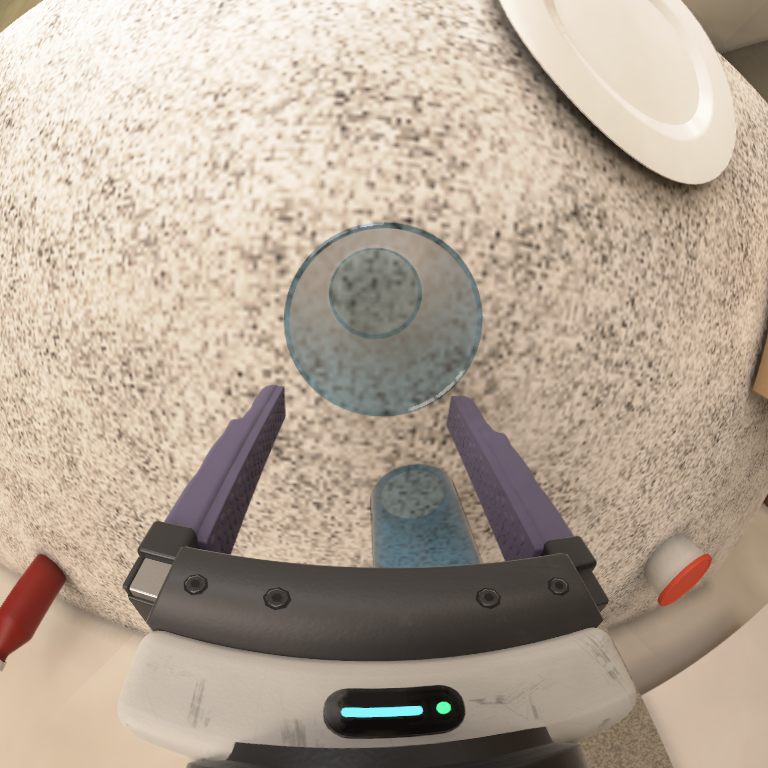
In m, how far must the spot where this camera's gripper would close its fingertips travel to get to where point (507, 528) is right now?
0.09

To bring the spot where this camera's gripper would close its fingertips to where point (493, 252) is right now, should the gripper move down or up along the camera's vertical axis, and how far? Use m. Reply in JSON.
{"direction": "up", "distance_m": 0.096}

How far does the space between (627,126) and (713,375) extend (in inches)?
10.67

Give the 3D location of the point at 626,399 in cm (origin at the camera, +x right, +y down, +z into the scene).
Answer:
(21.4, 1.4, 25.1)

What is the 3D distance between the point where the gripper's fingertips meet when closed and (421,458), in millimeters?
107

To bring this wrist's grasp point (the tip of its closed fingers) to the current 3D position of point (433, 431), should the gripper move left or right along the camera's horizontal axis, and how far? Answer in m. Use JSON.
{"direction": "right", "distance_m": 0.044}

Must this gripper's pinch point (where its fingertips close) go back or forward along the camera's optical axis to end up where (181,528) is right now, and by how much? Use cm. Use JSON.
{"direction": "back", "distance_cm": 10.1}

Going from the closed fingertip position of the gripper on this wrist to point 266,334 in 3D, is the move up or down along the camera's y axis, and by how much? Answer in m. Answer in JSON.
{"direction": "up", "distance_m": 0.043}

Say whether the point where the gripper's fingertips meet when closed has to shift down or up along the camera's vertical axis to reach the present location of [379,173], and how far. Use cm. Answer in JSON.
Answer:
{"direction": "up", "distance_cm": 13.8}

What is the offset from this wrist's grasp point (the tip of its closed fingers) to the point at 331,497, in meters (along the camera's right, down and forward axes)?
(-0.035, 0.081, 0.098)

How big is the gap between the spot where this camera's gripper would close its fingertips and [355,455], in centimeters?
9.5

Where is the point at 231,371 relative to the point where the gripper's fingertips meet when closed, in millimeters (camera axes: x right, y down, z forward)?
(-98, -20, 55)

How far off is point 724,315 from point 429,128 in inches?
13.42

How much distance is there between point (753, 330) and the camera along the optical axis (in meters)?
0.23

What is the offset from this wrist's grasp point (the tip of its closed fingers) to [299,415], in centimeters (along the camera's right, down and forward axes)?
(-5.2, 1.1, 7.0)

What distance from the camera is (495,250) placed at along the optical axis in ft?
0.67

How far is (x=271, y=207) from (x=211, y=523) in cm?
18.3

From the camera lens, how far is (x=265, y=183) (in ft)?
0.59

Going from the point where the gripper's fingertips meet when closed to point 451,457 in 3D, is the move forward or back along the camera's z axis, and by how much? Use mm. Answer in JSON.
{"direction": "forward", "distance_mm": 90}

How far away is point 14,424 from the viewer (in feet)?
0.74
